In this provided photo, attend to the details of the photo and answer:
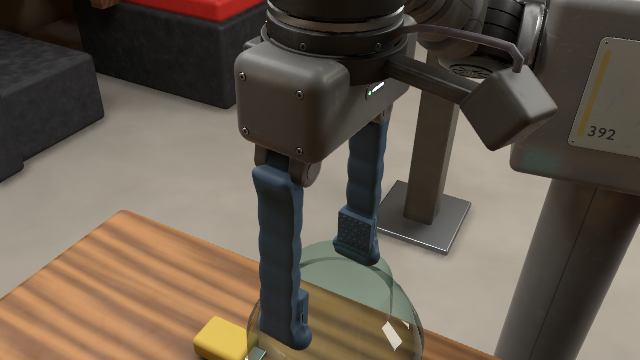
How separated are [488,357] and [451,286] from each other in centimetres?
130.4

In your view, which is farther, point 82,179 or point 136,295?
point 82,179

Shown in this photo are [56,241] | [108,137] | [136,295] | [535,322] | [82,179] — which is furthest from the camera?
[108,137]

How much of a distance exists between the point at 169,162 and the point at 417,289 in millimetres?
1373

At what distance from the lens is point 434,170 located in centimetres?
215.9

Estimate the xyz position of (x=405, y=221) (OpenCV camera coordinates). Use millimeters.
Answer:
(363, 176, 2327)

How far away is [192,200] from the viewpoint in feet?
8.043

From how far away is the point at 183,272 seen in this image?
91.4 cm

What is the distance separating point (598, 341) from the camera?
187.3 cm

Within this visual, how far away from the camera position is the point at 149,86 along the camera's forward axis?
333.3cm

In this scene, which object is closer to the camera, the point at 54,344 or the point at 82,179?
the point at 54,344

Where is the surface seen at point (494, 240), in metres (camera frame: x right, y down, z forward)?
(0.729, 0.253, 2.290)

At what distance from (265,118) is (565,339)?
0.979 meters

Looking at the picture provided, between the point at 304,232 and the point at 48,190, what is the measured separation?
119.0 cm

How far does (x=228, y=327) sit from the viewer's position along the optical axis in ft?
2.555

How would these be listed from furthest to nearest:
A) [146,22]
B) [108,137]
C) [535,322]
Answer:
[146,22] > [108,137] > [535,322]

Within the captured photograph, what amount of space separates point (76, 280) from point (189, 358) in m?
0.257

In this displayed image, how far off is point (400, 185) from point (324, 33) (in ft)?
7.694

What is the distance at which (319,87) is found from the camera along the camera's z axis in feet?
0.723

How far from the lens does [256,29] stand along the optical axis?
3160mm

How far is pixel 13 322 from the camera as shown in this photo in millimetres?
818

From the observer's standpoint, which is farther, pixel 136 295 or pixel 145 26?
pixel 145 26

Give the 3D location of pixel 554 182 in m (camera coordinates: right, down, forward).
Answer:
(0.394, 0.004, 0.922)
